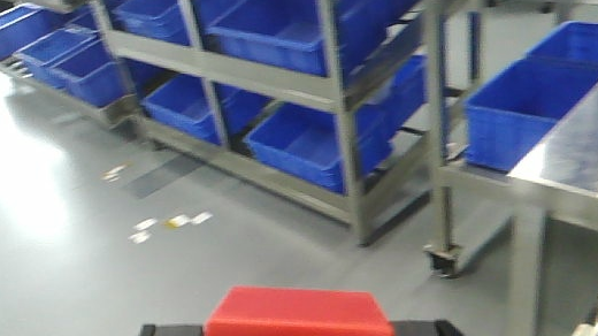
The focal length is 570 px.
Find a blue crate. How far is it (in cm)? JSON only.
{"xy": [521, 104], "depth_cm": 156.7}
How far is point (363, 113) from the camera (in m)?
1.876
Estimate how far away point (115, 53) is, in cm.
240.7
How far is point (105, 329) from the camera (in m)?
1.684
